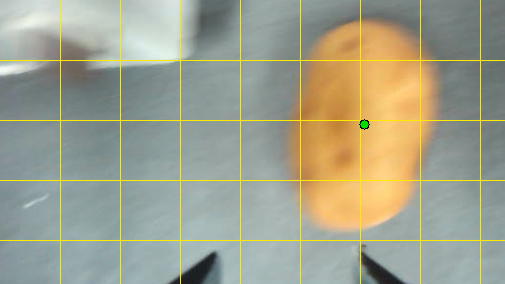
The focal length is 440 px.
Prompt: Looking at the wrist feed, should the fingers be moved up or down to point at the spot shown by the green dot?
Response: up

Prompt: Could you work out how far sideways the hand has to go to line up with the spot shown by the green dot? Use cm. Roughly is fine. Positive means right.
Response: 3

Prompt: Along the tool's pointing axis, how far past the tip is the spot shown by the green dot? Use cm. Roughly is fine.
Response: 7

